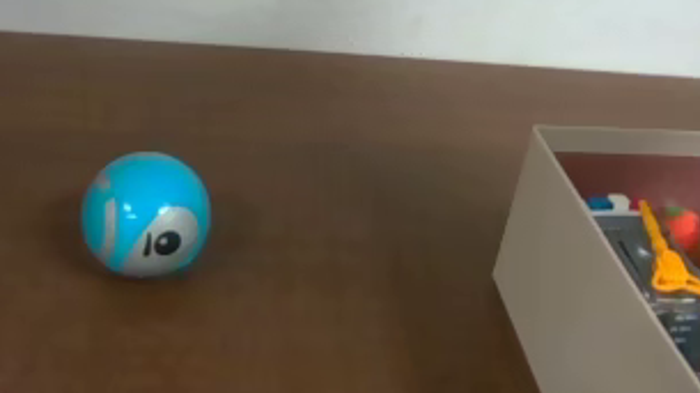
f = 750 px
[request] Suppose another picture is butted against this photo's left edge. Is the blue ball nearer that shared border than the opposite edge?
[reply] yes
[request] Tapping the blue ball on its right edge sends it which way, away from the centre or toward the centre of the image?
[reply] away from the centre
